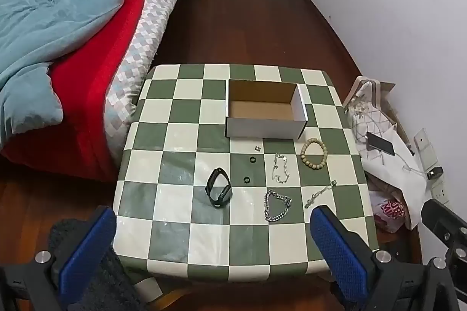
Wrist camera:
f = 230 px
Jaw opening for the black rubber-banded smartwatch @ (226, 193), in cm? 5.3 centimetres
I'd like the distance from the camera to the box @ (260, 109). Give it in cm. 59.2 centimetres
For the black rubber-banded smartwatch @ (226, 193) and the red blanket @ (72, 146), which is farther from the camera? The red blanket
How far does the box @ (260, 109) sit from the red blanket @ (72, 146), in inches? 22.5 inches
